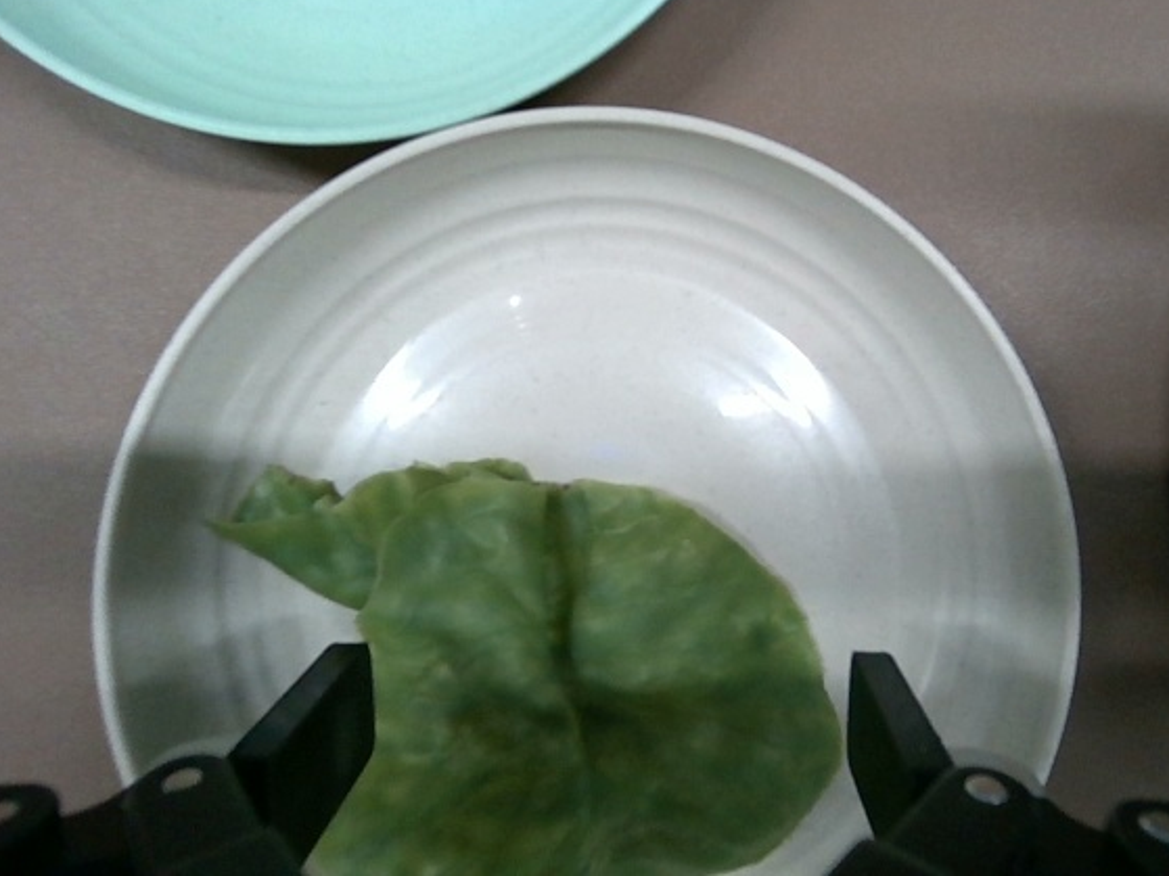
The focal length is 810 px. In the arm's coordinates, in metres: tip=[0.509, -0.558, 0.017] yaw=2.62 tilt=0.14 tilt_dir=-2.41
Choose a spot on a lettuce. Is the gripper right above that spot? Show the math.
Lettuce: at (599, 682)
Going straight down, the gripper lands at: (612, 686)
Error right in the picture ≈ -0.003 m
Error up in the picture ≈ 0.001 m
Picture right, in the arm's axes = (cos(yaw), sin(yaw)) = (cos(2.62), sin(2.62)) = (-0.867, 0.498)
Picture up, in the arm's axes = (-sin(yaw), cos(yaw)) = (-0.498, -0.867)
Move = error right · picture right + error up · picture up = -0.003 · (-0.867, 0.498) + 0.001 · (-0.498, -0.867) = (0.002, -0.002) m
New position = tip + move = (0.509, -0.558) + (0.002, -0.002) = (0.511, -0.560) m
Length of the move = √(0.002² + (-0.002)²) = 0.003 m
Lined up (within 0.02 m)? 0.003 < 0.02, so yes
